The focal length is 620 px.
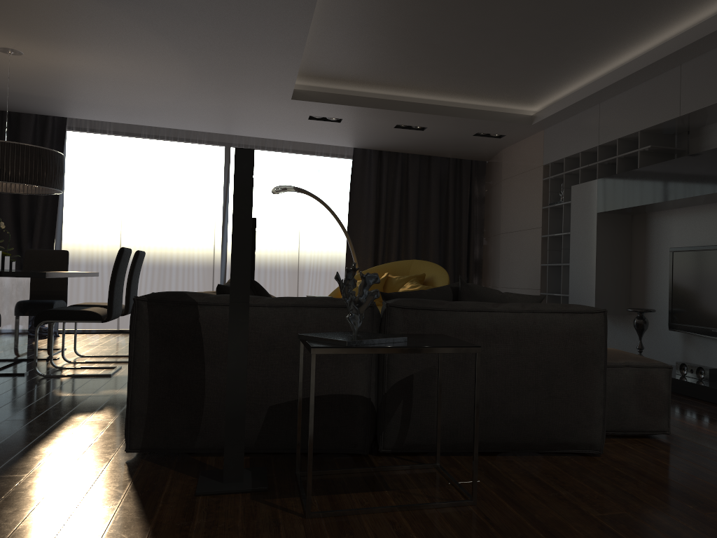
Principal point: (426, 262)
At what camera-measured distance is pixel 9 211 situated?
7.02 meters

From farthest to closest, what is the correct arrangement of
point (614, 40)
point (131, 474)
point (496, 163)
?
1. point (496, 163)
2. point (614, 40)
3. point (131, 474)

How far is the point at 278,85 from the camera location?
219 inches

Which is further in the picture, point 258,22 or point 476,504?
point 258,22

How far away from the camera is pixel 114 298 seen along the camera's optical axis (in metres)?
4.63

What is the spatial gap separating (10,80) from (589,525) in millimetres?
6242

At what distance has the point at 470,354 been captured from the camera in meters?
2.74

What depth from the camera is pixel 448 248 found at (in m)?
8.85

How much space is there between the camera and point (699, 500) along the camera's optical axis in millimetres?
2296

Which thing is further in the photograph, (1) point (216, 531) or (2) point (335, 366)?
(2) point (335, 366)

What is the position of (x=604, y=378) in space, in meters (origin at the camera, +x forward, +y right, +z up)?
(2.85, 0.82, -0.53)

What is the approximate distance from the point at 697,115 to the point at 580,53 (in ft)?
3.52

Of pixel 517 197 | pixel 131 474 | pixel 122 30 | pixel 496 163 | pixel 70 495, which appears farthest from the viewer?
pixel 496 163

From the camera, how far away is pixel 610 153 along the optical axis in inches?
231

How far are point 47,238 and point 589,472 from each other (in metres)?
7.00

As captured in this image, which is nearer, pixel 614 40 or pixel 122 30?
pixel 122 30

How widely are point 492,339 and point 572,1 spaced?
2613mm

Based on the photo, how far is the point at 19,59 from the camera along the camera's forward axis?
5.08 metres

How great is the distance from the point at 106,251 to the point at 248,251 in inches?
243

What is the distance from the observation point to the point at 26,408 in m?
3.47

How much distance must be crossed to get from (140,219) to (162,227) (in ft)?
0.87

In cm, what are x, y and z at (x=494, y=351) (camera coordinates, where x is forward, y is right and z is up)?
(275, 31, -39)

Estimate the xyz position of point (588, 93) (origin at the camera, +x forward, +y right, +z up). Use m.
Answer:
(5.63, 1.48, 1.55)
